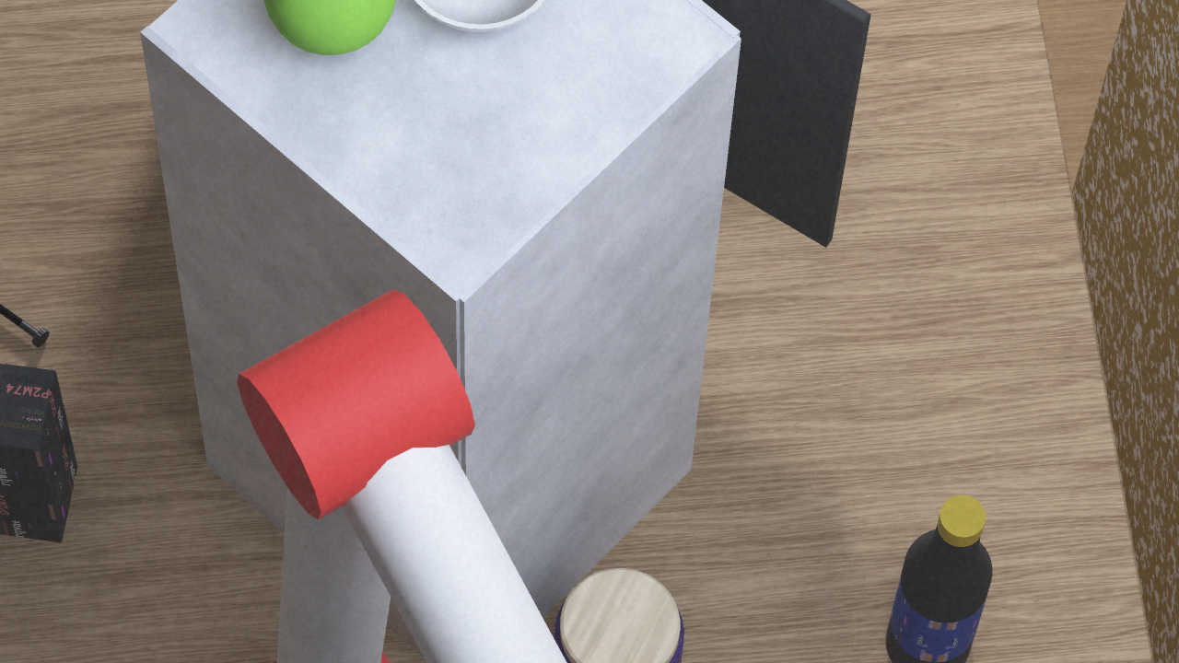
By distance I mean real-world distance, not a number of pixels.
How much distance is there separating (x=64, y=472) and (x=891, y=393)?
1.957ft

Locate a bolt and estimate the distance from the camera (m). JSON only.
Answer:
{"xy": [26, 327], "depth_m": 2.942}

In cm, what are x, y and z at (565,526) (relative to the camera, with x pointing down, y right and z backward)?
(13.2, -1.7, -275.1)

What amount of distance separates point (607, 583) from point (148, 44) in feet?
1.881

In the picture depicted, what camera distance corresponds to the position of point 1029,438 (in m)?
2.934

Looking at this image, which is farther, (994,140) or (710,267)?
(994,140)

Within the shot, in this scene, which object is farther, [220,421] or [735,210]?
[735,210]

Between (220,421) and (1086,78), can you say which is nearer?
(220,421)

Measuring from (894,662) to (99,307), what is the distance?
632mm

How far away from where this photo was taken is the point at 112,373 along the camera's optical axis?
2.939 m

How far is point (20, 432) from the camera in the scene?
8.979ft

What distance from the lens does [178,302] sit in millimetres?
2964

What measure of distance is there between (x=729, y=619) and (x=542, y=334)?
0.503 metres

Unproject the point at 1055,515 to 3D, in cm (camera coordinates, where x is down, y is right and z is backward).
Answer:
(13.1, 33.3, -290.8)

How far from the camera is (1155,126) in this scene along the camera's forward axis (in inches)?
132.53

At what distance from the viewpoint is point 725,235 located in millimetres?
2998

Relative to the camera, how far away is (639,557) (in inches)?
113.66

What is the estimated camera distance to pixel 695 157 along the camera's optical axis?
243.1 cm
